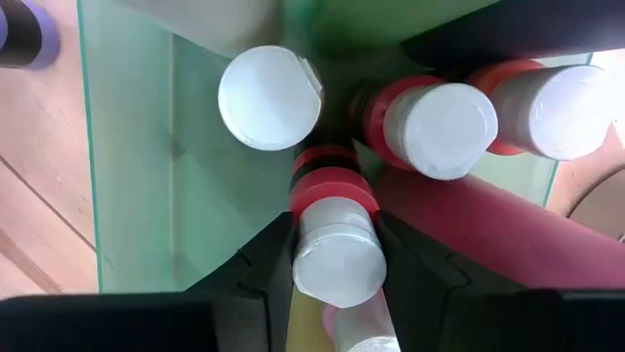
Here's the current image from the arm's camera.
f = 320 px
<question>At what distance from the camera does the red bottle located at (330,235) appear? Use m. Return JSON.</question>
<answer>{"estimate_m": 0.085}</answer>
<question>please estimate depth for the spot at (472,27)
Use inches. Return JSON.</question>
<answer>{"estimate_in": 4.0}</answer>
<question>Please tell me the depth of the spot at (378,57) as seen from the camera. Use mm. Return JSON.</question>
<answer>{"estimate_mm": 166}</answer>
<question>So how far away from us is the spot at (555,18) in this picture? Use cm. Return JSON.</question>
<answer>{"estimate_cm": 7.6}</answer>
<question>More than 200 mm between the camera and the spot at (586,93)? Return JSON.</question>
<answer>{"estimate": false}</answer>
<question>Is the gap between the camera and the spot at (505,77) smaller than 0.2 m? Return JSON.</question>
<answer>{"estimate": true}</answer>
